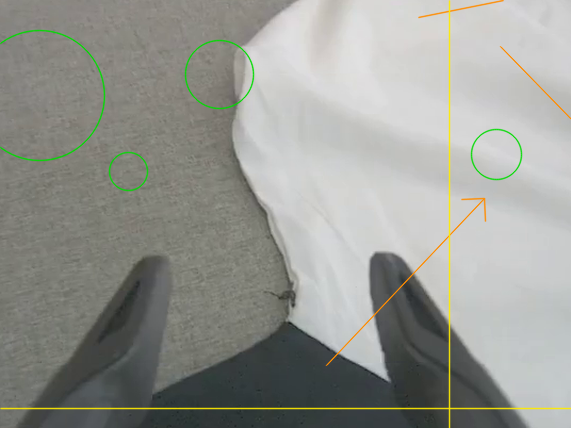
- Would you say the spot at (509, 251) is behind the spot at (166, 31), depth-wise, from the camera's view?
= no
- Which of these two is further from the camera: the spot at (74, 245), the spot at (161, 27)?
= spot at (161, 27)
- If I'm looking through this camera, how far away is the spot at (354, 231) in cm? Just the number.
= 21.2
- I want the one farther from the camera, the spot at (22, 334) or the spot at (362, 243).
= spot at (362, 243)
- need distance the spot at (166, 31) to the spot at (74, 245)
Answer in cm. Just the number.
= 12.6
